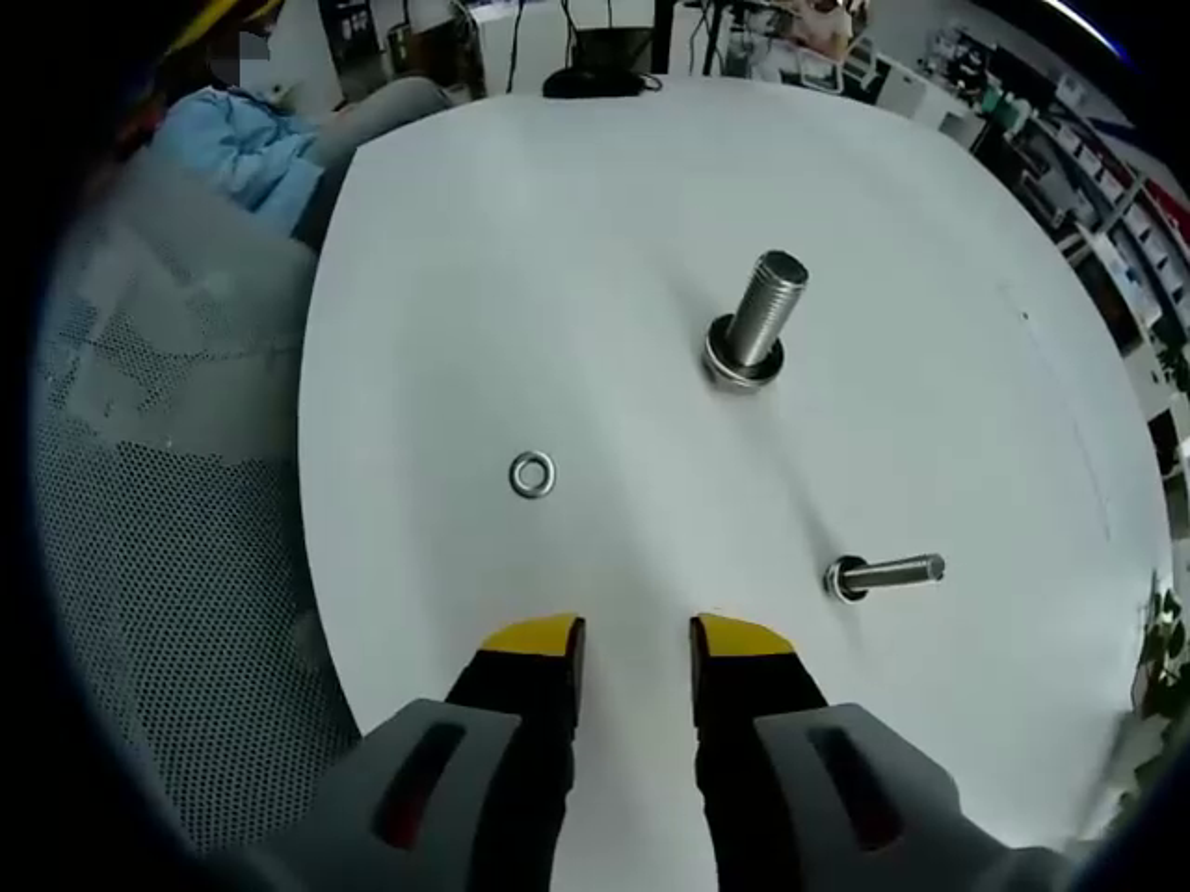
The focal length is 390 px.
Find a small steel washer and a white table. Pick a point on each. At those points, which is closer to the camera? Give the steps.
Small steel washer: at (532, 474), depth ~ 15.6 cm
White table: at (465, 277), depth ~ 19.5 cm
Compare the depths: 15.6 < 19.5
Answer: small steel washer
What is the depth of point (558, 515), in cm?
15.1
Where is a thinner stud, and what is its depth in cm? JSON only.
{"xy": [889, 575], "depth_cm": 10.5}
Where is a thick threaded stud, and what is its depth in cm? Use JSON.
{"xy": [761, 320], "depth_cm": 13.4}
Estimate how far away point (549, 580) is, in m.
0.14
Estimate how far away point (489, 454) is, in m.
0.16
